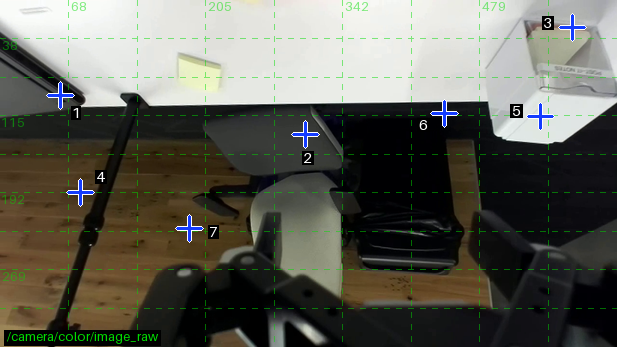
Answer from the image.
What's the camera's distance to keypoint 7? 2.38 m or so.
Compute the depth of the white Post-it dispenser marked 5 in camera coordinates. It's about 0.51 m away.
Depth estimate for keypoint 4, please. Approximately 2.69 m.
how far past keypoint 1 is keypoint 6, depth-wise 1.17 m, approximately.
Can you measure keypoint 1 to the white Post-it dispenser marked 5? Close to 0.94 m.
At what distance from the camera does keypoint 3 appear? Roughly 0.52 m.
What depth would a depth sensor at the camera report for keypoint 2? That's 1.42 m.
